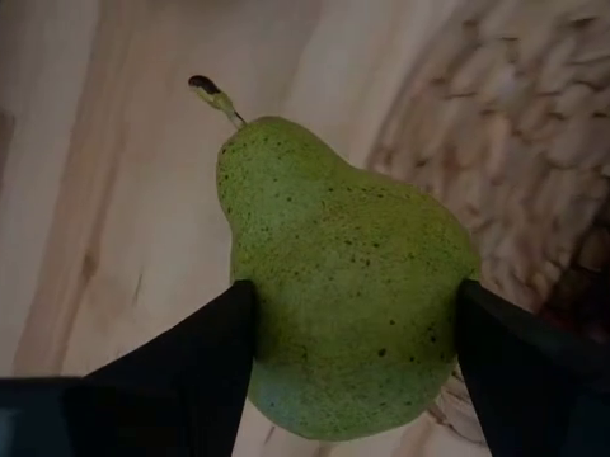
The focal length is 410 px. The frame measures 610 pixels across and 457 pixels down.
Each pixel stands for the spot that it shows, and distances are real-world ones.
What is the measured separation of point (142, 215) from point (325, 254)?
154mm

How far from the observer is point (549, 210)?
0.231m

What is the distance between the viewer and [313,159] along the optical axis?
112 mm

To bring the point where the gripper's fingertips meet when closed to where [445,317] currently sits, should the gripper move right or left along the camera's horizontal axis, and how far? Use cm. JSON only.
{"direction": "right", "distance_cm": 1.9}

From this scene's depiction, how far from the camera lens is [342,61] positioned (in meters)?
0.205

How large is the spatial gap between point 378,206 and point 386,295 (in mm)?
23

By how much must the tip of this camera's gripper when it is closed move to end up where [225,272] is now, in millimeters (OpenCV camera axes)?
(-59, 5, 126)

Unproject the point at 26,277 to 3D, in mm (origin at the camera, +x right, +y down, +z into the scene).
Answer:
(-148, 26, 223)

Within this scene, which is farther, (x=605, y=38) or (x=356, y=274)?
(x=605, y=38)

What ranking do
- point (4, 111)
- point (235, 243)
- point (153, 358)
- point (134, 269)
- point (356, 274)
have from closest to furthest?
point (153, 358) < point (356, 274) < point (235, 243) < point (4, 111) < point (134, 269)

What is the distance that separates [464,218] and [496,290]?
5.4 centimetres

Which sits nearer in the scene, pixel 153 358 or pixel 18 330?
pixel 153 358

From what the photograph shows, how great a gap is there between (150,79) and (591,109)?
0.748 feet

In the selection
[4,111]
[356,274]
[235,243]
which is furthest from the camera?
[4,111]

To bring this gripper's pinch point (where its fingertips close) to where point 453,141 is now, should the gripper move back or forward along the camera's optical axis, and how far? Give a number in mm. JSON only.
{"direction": "forward", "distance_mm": 103}

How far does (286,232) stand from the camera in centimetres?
10.3

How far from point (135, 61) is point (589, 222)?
261 mm

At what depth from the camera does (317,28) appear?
199 mm

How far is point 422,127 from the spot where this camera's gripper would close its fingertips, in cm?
13.1

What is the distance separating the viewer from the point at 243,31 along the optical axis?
196mm

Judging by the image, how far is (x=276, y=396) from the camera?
0.100m

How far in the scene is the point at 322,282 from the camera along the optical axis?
94 mm

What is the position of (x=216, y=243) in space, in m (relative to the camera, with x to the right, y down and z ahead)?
(-0.048, 0.008, 0.229)

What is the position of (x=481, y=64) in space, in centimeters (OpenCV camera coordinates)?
(8.7, -8.2, 20.0)

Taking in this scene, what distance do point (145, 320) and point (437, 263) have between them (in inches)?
7.62

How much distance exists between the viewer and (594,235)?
0.236 meters

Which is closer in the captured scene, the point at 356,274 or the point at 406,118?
the point at 356,274
